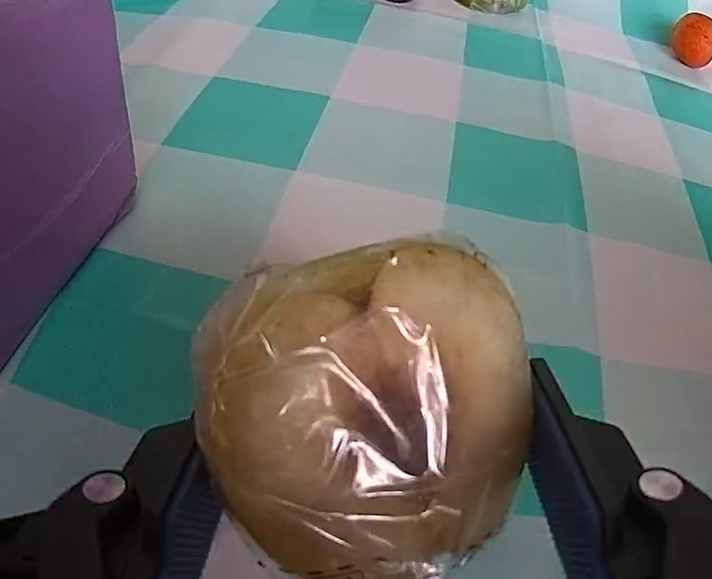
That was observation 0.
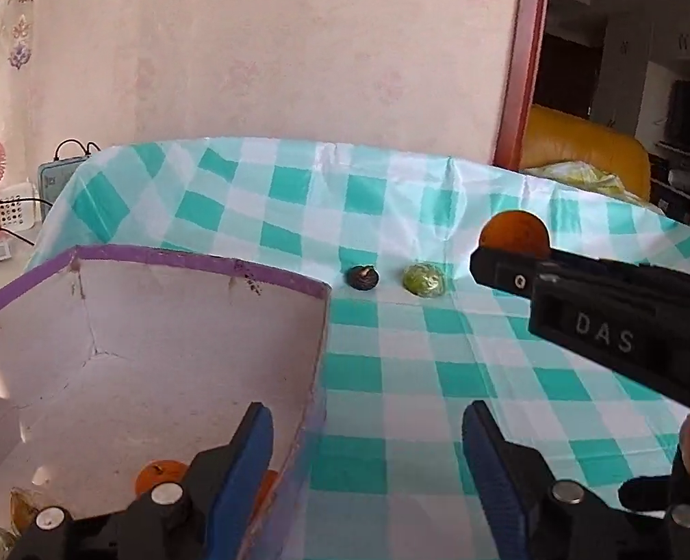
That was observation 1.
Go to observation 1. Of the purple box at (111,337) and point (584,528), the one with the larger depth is the purple box at (111,337).
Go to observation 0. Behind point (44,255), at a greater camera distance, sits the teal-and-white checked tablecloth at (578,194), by 7.5 centimetres.
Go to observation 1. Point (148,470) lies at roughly 23.2 centimetres from the camera.
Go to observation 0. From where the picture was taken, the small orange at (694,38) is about 31.8 centimetres away.
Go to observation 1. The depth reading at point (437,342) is 46.2 centimetres.
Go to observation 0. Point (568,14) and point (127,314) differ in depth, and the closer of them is point (127,314).
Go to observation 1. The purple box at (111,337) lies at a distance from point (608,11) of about 469.7 centimetres.
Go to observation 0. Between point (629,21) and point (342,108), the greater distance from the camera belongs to point (629,21).
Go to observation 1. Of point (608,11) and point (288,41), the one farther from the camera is point (608,11).
